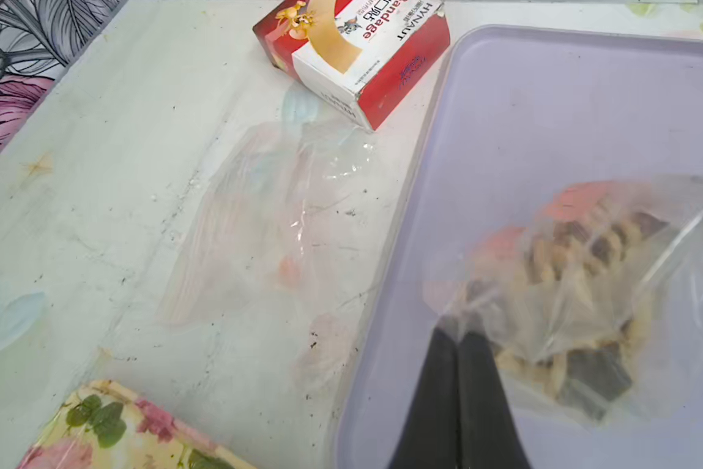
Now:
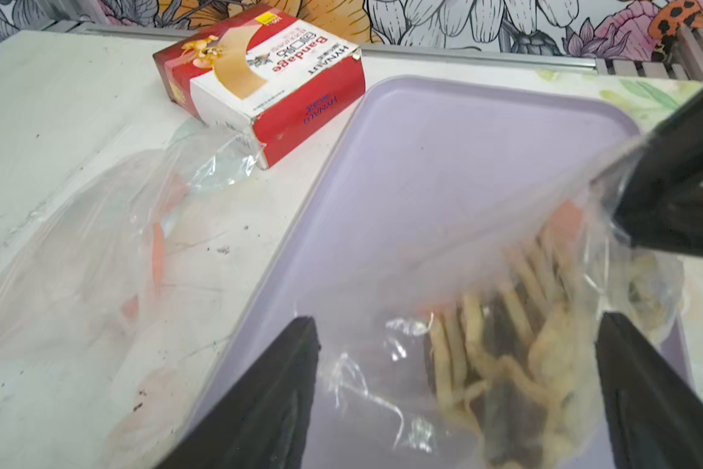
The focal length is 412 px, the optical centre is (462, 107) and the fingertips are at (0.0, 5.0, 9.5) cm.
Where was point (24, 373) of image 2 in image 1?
[225, 316]
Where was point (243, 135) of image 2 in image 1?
[349, 108]
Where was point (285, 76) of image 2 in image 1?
[377, 43]
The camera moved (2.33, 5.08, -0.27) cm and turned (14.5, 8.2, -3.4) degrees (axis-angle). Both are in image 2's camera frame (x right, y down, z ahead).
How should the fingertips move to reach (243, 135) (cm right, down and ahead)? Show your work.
In image 1: (349, 108)
Lens distortion: small
Without the rotation = (349, 108) rotated by (-14.5, -8.2, 3.4) degrees = (274, 208)
Parallax in y = 208 − 135 = 73 px
Pixels from centre = 208 − 107 = 101 px
Depth = (focal length × move down − pixels from centre × move ahead) ÷ parallax = (412 × 5.08 − 101 × (-0.27)) ÷ 73 = (2092.96 − (-27.27)) ÷ 73 = 2120.23 ÷ 73 = 29.0 cm
Right of the camera = (x − centre x) × depth ÷ focal length = (243 − 462) × 29.0 ÷ 412 = -15.4 cm
Down from the camera = (y − centre y) × depth ÷ focal length = (135 − 107) × 29.0 ÷ 412 = 2.0 cm
From the fingertips = (right, down, depth) − fingertips = (-15.4, 2.0, 29.0) − (0.0, 5.0, 9.5) = (-15.4, -3.0, 19.5) cm
Is that point where the fingertips would close? no
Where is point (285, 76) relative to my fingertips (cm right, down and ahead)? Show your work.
In image 1: (377, 43)
Lens distortion: small
Without the rotation = (377, 43) rotated by (-14.5, -8.2, 3.4) degrees = (315, 141)
Parallax in y = 141 − 76 = 65 px
Pixels from centre = 141 − 107 = 34 px
Depth = (focal length × move down − pixels from centre × move ahead) ÷ parallax = (412 × 5.08 − 34 × (-0.27)) ÷ 65 = (2092.96 − (-9.18)) ÷ 65 = 2102.14 ÷ 65 = 32.3 cm
Right of the camera ≈ -13.8 cm
Down from the camera ≈ -2.2 cm
From the fingertips = (right, down, depth) − fingertips = (-13.8, -2.2, 32.3) − (0.0, 5.0, 9.5) = (-13.8, -7.2, 22.8) cm
Is that point where the fingertips would close? no
